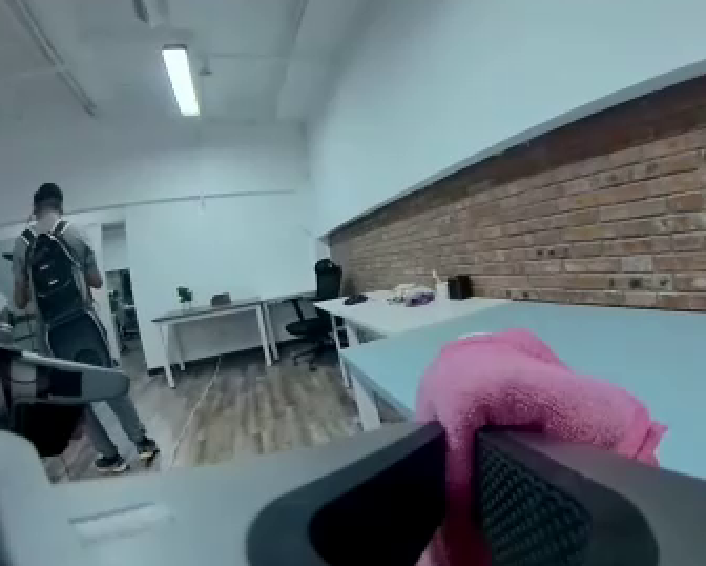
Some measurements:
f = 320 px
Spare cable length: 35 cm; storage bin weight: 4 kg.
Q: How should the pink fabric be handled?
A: Pinch a fold and lift gently.
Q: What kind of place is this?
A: It is an office-like room with white desks, a wood-look floor and a brick wall.
Q: In terms of depth, which comes first from the camera: the point at <339, 217> or the point at <610, 186>?
A: The point at <610, 186>
Q: Need depth of the cloth located at <513, 411> from the camera. Say it as you would aloud.
A: Nine centimetres
Q: So how far away from us is the point at <473, 207> in this picture? Say it as you would aloud.
A: One hundred thirty-two centimetres
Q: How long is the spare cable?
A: 35 cm
Q: What's the z-distance of the point at <362, 182> from the camera? Say it as you would aloud.
A: Two hundred twenty-six centimetres
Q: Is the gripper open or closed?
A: Closed on the pink fabric.
